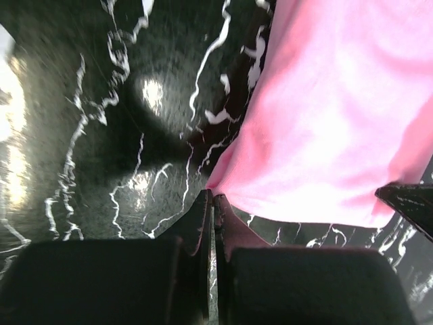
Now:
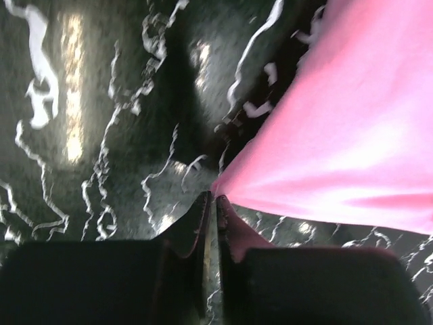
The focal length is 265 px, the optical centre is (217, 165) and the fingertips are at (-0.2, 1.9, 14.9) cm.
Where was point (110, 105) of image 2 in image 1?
[78, 116]
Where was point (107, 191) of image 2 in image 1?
[73, 207]
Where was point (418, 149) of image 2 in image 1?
[360, 144]
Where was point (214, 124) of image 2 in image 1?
[178, 131]
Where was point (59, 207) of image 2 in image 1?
[18, 229]
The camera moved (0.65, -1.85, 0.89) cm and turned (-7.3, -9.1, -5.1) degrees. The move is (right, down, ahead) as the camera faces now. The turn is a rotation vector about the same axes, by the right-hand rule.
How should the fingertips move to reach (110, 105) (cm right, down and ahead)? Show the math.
Match in image 1: (78, 116)
Lens distortion: small
Without the rotation = (78, 116) rotated by (7.3, 9.1, 5.1) degrees = (130, 74)
Disparity in y = 74 − 105 = -31 px
Pixels from centre = 74 − 165 = -91 px
Depth = (focal length × move down − pixels from centre × move ahead) ÷ disparity = (265 × (-1.85) − (-91) × 0.89) ÷ (-31) = (-490.25 − (-80.99)) ÷ (-31) = -409.26 ÷ (-31) = 13.2 cm
Right of the camera = (x − centre x) × depth ÷ focal length = (110 − 217) × 13.2 ÷ 265 = -5.3 cm
Down from the camera = (y − centre y) × depth ÷ focal length = (105 − 165) × 13.2 ÷ 265 = -3.0 cm
From the fingertips = (right, down, depth) − fingertips = (-5.3, -3.0, 13.2) − (-0.2, 1.9, 14.9) = (-5.1, -4.9, -1.7) cm
Would the fingertips close on that exact spot? no
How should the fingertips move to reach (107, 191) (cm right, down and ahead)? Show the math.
Match in image 1: (73, 207)
Lens distortion: small
Without the rotation = (73, 207) rotated by (7.3, 9.1, 5.1) degrees = (123, 161)
Disparity in y = 161 − 191 = -30 px
Pixels from centre = 161 − 165 = -4 px
Depth = (focal length × move down − pixels from centre × move ahead) ÷ disparity = (265 × (-1.85) − (-4) × 0.89) ÷ (-30) = (-490.25 − (-3.56)) ÷ (-30) = -486.69 ÷ (-30) = 16.2 cm
Right of the camera = (x − centre x) × depth ÷ focal length = (107 − 217) × 16.2 ÷ 265 = -6.7 cm
Down from the camera = (y − centre y) × depth ÷ focal length = (191 − 165) × 16.2 ÷ 265 = 1.6 cm
From the fingertips = (right, down, depth) − fingertips = (-6.7, 1.6, 16.2) − (-0.2, 1.9, 14.9) = (-6.5, -0.3, 1.3) cm
Would the fingertips close on that exact spot? no
